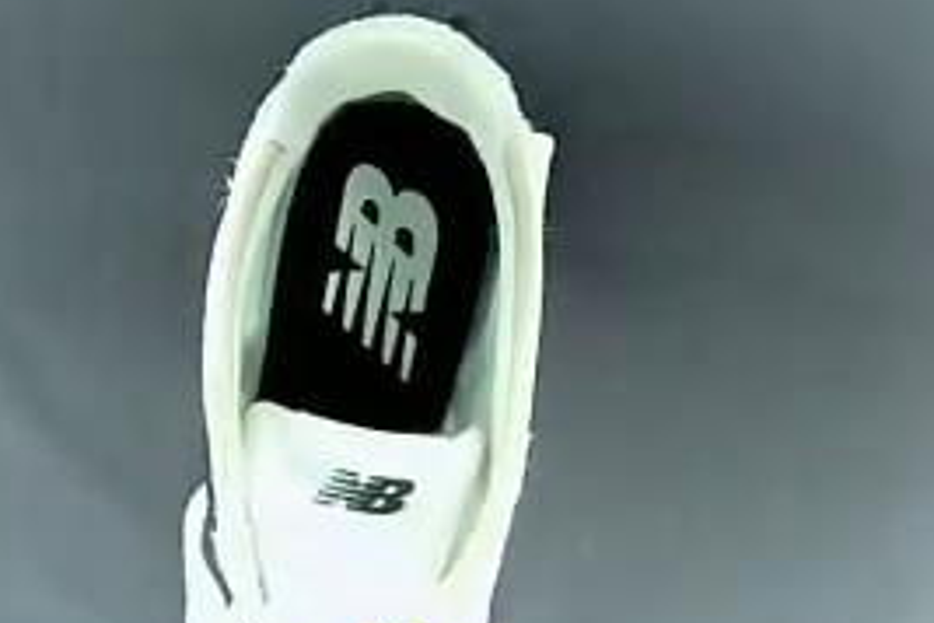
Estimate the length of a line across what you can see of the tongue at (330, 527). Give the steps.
True size ≈ 4.8 cm
Endpoints: (258, 519), (456, 543)
Size in pixels = √((456 − 258)² + (543 − 519)²) = 199 px
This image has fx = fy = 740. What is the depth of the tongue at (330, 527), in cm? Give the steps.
Distance from the camera = focal length × true size ÷ size in pixels = 740 × 4.8 ÷ 199 = 17.8 cm
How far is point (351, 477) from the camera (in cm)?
16.9
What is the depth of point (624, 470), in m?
0.261
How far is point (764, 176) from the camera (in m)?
0.238
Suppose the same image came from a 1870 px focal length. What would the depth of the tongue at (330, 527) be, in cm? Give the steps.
Distance from the camera = focal length × true size ÷ size in pixels = 1870 × 4.8 ÷ 199 = 45.1 cm
